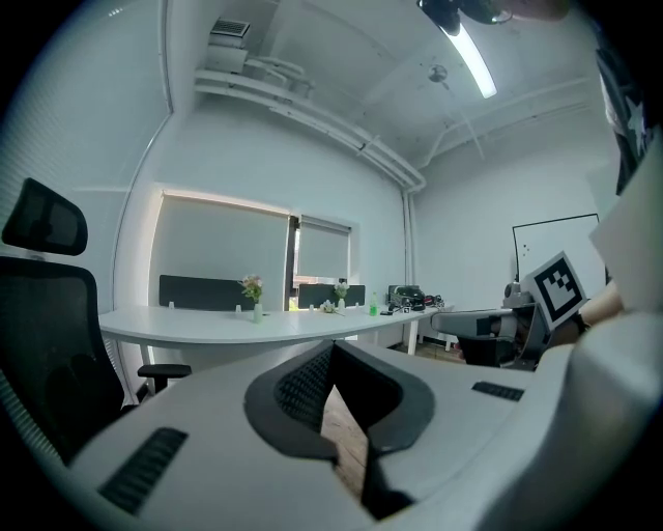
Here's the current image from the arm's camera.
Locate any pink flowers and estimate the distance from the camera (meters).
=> (251, 285), 0.9 metres
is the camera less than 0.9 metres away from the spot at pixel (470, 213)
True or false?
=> False.
